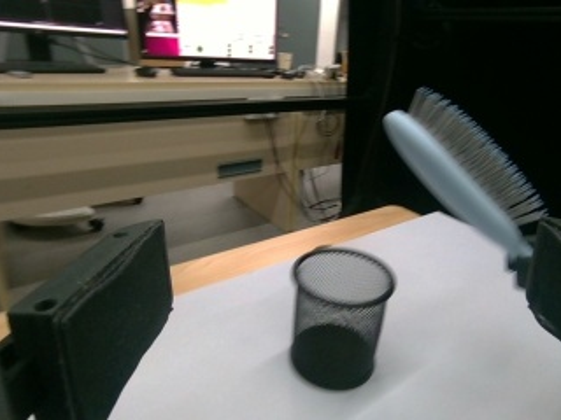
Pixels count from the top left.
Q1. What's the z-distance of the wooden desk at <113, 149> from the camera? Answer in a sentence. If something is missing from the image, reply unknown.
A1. I'd say 1.35 m.

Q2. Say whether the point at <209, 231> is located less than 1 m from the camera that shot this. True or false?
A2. false

